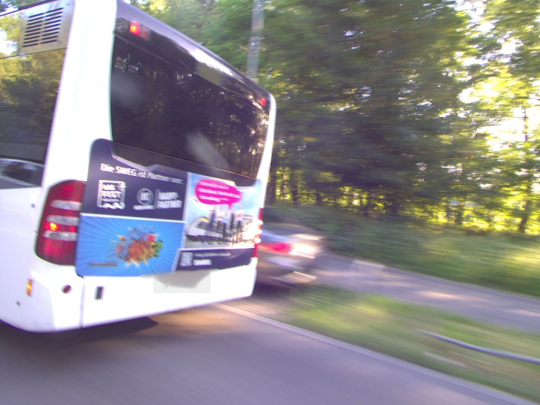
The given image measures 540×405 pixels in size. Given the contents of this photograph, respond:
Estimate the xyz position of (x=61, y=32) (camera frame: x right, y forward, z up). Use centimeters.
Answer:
(-151, 285, 119)

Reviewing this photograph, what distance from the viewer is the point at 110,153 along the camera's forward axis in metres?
2.40

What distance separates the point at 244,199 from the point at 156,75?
4.24ft

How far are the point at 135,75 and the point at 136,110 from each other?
0.21 m

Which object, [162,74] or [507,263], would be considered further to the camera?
[507,263]

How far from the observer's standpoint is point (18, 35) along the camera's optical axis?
312cm

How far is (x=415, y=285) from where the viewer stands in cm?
753

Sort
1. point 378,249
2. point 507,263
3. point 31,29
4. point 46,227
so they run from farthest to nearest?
1. point 378,249
2. point 507,263
3. point 31,29
4. point 46,227

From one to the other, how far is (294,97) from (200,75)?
143 cm

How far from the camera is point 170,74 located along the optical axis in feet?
8.43

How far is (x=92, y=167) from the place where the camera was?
7.61 ft

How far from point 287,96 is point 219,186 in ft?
4.37

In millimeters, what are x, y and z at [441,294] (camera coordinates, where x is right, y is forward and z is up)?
(3293, 7067, -1697)

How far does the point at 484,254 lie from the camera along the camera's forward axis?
8.65 meters

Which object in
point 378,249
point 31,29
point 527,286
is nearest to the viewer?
point 31,29

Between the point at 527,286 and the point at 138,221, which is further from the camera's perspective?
the point at 527,286

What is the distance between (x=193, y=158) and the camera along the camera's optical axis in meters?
2.83

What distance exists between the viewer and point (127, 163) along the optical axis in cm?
242

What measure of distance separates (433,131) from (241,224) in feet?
22.4

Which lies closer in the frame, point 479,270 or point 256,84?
point 256,84

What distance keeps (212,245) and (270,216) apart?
0.88m

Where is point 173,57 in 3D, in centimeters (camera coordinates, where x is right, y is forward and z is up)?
(-63, 254, 92)

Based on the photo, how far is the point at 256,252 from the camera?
145 inches
